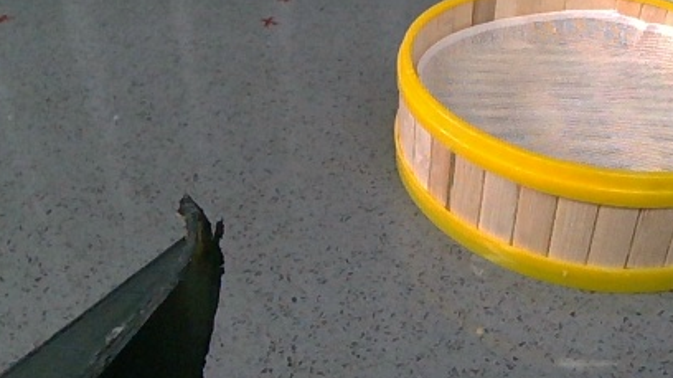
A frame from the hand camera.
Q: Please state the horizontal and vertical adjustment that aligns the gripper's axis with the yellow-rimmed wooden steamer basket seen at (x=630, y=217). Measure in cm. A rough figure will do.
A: Right: 8 centimeters, then down: 11 centimeters
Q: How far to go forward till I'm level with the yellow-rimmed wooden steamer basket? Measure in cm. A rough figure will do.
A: Approximately 14 centimeters
